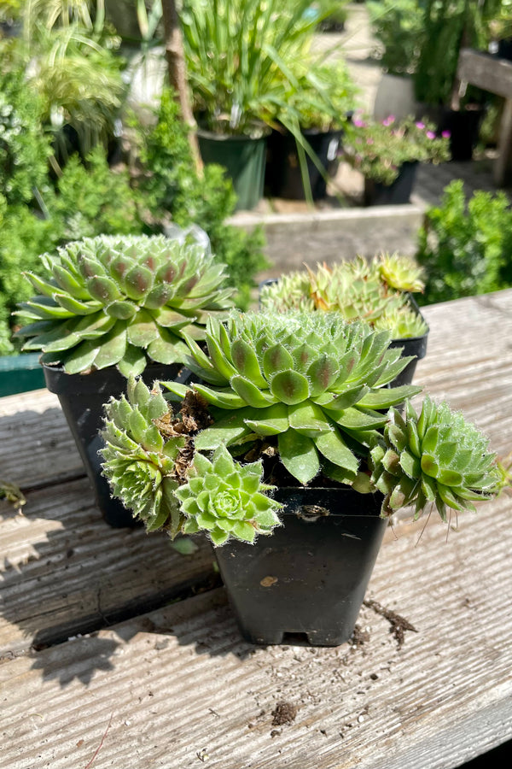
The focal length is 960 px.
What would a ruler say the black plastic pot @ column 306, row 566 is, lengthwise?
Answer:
9.4 centimetres
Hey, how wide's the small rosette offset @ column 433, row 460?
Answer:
5.7 centimetres
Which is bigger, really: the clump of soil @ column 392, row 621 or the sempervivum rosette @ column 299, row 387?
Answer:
the sempervivum rosette
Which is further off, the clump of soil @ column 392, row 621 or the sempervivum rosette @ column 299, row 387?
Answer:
the clump of soil
